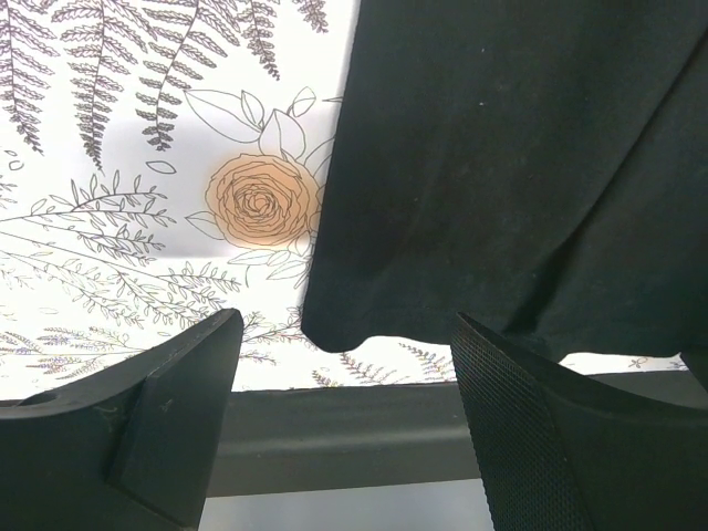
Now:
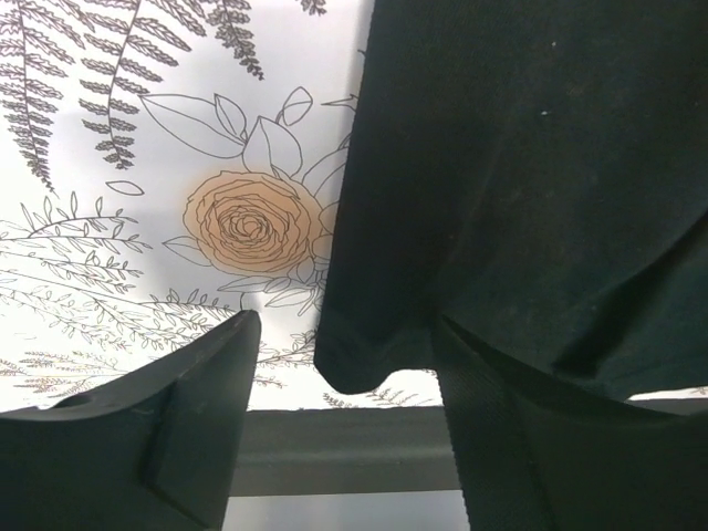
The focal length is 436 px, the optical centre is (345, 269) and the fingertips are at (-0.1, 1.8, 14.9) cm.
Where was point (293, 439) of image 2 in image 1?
[282, 424]
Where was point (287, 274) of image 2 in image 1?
[287, 248]
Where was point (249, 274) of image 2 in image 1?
[255, 248]
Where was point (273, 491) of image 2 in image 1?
[257, 488]
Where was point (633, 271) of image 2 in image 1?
[562, 241]
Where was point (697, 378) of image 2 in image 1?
[617, 343]
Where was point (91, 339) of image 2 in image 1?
[108, 313]
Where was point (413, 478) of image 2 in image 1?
[393, 469]
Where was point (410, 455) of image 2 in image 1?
[391, 441]
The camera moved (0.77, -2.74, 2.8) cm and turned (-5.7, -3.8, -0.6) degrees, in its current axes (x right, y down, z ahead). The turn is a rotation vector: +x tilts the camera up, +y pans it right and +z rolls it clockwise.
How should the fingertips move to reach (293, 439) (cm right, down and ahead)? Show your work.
In image 1: (282, 424)
Lens distortion: small
Without the rotation = (282, 424) rotated by (5.7, 3.8, 0.6) degrees = (311, 375)
Parallax in y = 375 - 439 = -64 px
Pixels from centre = 375 - 269 = 106 px
Depth = (focal length · move down - pixels from centre · move ahead) / parallax = (436 · (-2.74) - 106 · 2.8) / (-64) = (-1194.64 - 296.8) / (-64) = -1491.44 / (-64) = 23.3 cm
Right of the camera = (x - centre x) · depth / focal length = (293 - 345) · 23.3 / 436 = -2.8 cm
Down from the camera = (y - centre y) · depth / focal length = (439 - 269) · 23.3 / 436 = 9.1 cm
From the fingertips = (right, down, depth) - fingertips = (-2.8, 9.1, 23.3) - (-0.1, 1.8, 14.9) = (-2.7, 7.3, 8.4) cm
If I closed now, would that point be between the fingertips? no
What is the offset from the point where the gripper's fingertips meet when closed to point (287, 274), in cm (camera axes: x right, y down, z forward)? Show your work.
In image 1: (287, 248)
Lens distortion: small
Without the rotation = (287, 248) rotated by (5.7, 3.8, 0.6) degrees = (316, 204)
Parallax in y = 204 - 274 = -70 px
Pixels from centre = 204 - 269 = -65 px
Depth = (focal length · move down - pixels from centre · move ahead) / parallax = (436 · (-2.74) - (-65) · 2.8) / (-70) = (-1194.64 - (-182)) / (-70) = -1012.64 / (-70) = 14.5 cm
Right of the camera = (x - centre x) · depth / focal length = (287 - 345) · 14.5 / 436 = -1.9 cm
Down from the camera = (y - centre y) · depth / focal length = (274 - 269) · 14.5 / 436 = 0.2 cm
From the fingertips = (right, down, depth) - fingertips = (-1.9, 0.2, 14.5) - (-0.1, 1.8, 14.9) = (-1.8, -1.6, -0.4) cm
If I closed now, would that point be between the fingertips? maybe
